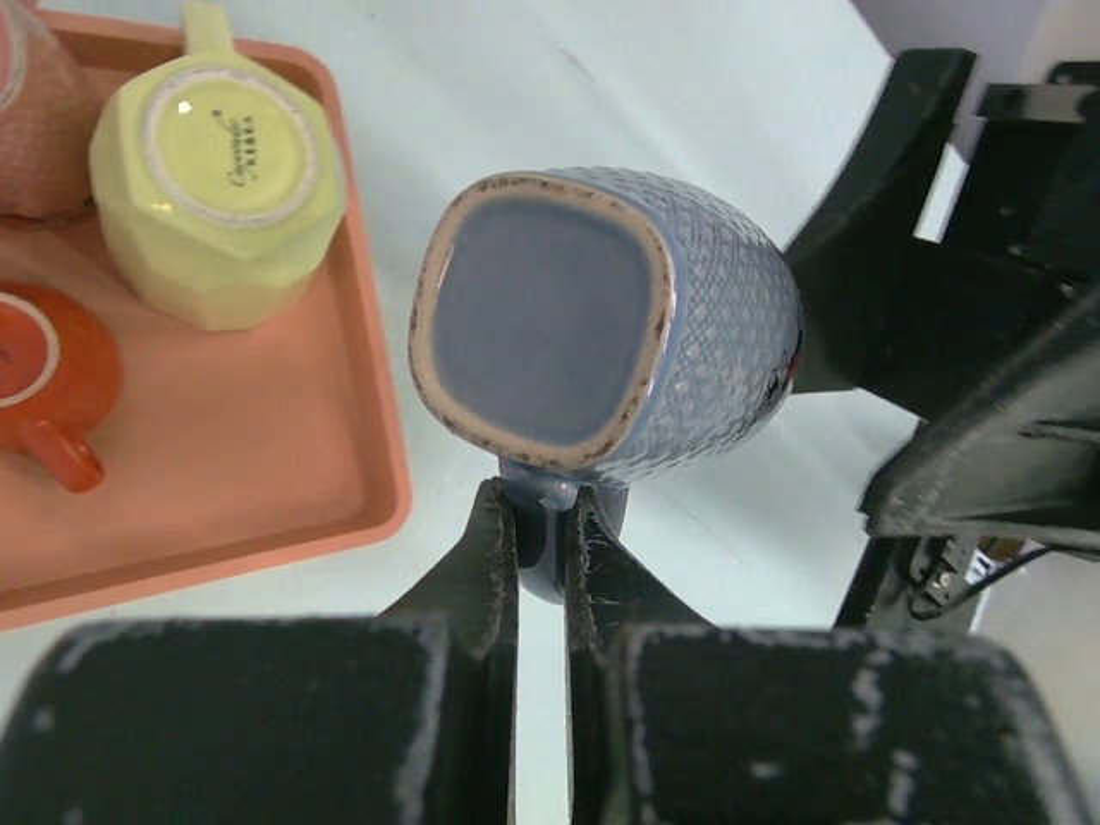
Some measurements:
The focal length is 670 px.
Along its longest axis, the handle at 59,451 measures 1.3 inches.
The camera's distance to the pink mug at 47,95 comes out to 8.0 inches.
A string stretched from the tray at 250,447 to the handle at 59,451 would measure 2.9 inches.
